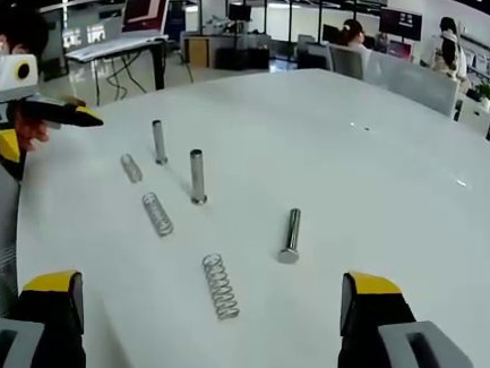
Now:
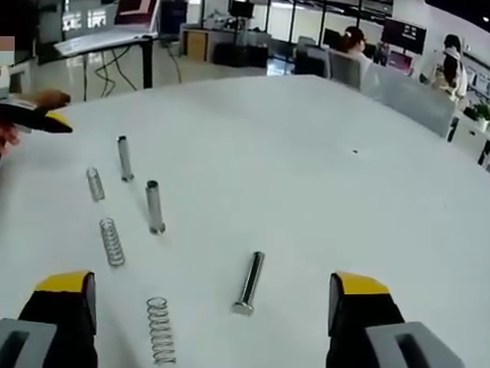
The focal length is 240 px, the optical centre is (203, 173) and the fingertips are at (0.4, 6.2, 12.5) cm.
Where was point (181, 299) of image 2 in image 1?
[232, 255]
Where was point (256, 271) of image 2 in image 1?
[295, 224]
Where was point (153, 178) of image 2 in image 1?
[196, 147]
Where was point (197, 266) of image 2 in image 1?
[241, 226]
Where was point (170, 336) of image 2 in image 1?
[229, 291]
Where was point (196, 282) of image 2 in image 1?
[243, 239]
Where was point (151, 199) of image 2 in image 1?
[194, 168]
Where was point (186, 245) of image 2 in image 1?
[227, 212]
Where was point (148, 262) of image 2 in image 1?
[195, 228]
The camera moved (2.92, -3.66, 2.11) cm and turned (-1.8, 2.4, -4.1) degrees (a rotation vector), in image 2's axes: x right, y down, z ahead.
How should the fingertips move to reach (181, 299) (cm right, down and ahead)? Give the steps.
Match in image 1: (232, 255)
Lens distortion: too large to triangulate
Estimated depth ≈ 17.4 cm
Right of the camera ≈ -1.8 cm
Down from the camera ≈ 10.2 cm
From the fingertips = (right, down, depth) - fingertips = (-1.8, 10.2, 17.4) - (0.4, 6.2, 12.5) = (-2.2, 4.0, 4.9) cm
Would the fingertips close on that exact spot? no
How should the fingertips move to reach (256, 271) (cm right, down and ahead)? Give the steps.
Match in image 1: (295, 224)
Lens distortion: small
Corrected for the turn = (295, 224) rotated by (1.8, -2.4, 4.1) degrees = (280, 221)
Disparity in y = 221 - 271 = -50 px
Pixels from centre = 221 - 173 = 48 px
Depth = (focal length × move down - pixels from centre × move ahead) / disparity = (240 × (-3.66) - 48 × 2.11) / (-50) = (-878.4 - 101.28) / (-50) = -979.68 / (-50) = 19.6 cm
Right of the camera ≈ 4.7 cm
Down from the camera ≈ 8.6 cm
From the fingertips = (right, down, depth) - fingertips = (4.7, 8.6, 19.6) - (0.4, 6.2, 12.5) = (4.3, 2.4, 7.1) cm
Would the fingertips close on that exact spot? no
